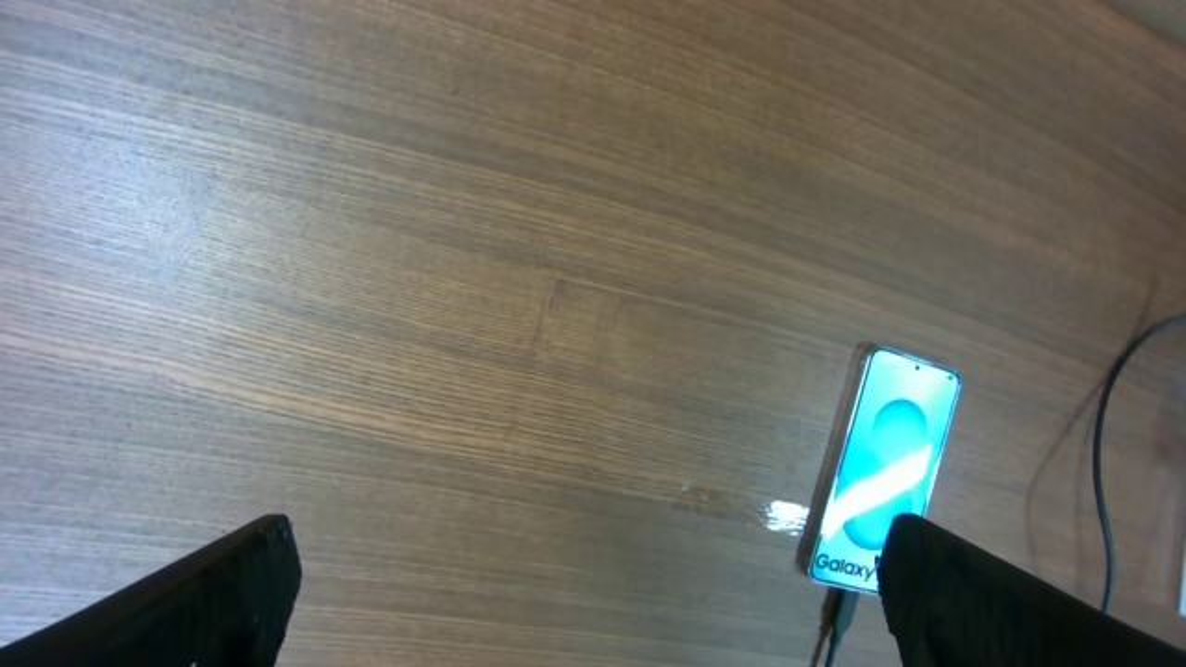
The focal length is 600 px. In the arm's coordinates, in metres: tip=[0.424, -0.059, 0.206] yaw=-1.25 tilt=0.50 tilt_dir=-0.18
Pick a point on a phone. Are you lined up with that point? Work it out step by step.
Phone: at (908, 390)
Going straight down, the gripper lands at: (483, 390)
Error right in the image ~ 0.257 m
Error up in the image ~ -0.004 m
Image right, in the arm's axes = (cos(yaw), sin(yaw)) = (cos(-1.25), sin(-1.25)) = (0.315, -0.949)
Image up, in the arm's axes = (-sin(yaw), cos(yaw)) = (0.949, 0.315)
Move = error right * image right + error up * image up = 0.257 * (0.315, -0.949) + (-0.004) * (0.949, 0.315) = (0.077, -0.245) m
Goal = tip + move = (0.424, -0.059) + (0.077, -0.245) = (0.501, -0.304) m
Distance to move = sqrt(0.077**2 + (-0.245)**2) = 0.257 m
Lined up (within 0.02 m)? 0.257 >= 0.02, so no
